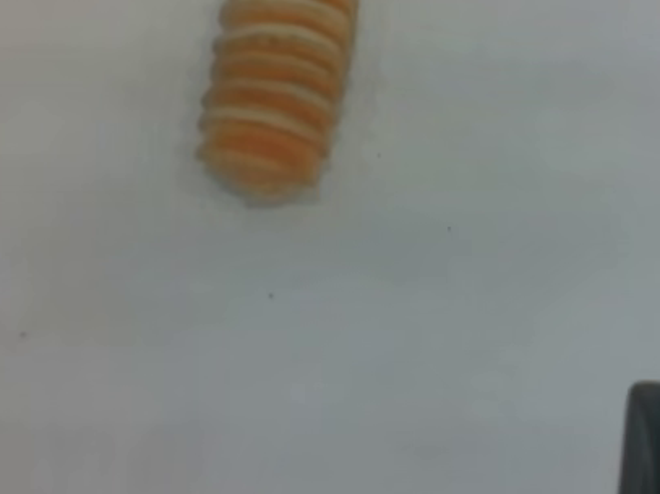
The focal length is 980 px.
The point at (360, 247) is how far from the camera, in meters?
0.449
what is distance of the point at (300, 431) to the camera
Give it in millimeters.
416
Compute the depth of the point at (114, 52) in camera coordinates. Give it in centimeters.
49.3
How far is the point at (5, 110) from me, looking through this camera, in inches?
18.9
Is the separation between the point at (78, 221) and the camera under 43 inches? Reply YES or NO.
YES
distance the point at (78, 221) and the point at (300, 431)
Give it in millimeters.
141
